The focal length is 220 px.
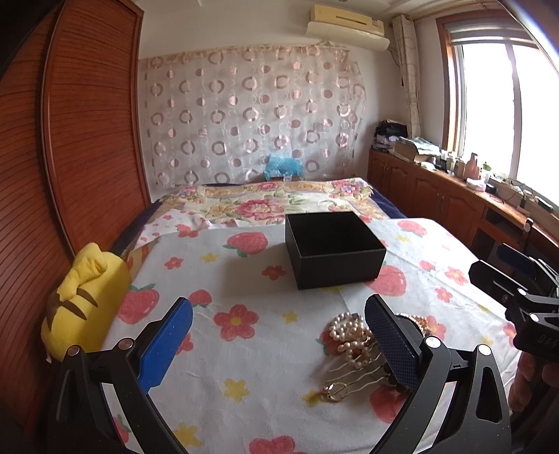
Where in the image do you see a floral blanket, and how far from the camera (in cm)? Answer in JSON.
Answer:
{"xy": [265, 199], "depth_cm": 132.7}

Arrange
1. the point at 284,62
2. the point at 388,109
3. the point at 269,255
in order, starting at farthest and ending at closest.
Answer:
1. the point at 388,109
2. the point at 284,62
3. the point at 269,255

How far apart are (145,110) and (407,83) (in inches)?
105.16

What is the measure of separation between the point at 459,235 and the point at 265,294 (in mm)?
1486

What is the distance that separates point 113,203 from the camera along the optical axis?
810mm

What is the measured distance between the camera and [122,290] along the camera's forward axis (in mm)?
484

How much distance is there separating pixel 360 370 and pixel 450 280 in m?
0.25

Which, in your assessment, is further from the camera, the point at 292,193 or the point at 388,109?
the point at 388,109

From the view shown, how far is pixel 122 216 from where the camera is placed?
0.90 m

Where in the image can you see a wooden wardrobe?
(70, 157)

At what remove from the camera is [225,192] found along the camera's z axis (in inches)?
55.49

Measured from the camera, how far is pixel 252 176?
2160 mm

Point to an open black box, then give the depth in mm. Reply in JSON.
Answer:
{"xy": [333, 248], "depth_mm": 370}

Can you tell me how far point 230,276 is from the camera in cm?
31.9

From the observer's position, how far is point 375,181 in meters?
2.12

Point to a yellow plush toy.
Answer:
(83, 300)

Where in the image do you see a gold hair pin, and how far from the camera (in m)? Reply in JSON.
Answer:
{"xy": [337, 390], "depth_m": 0.167}

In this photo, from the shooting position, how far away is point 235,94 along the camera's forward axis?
169.4cm

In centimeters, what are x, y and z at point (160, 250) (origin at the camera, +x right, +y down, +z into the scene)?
(-23.1, 2.6, 37.4)

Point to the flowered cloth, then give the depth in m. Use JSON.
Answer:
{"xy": [244, 279], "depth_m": 0.314}

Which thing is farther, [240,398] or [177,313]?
[240,398]

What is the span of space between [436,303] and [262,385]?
268 mm

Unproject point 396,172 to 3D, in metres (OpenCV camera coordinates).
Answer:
(1.103, -0.613, 1.738)
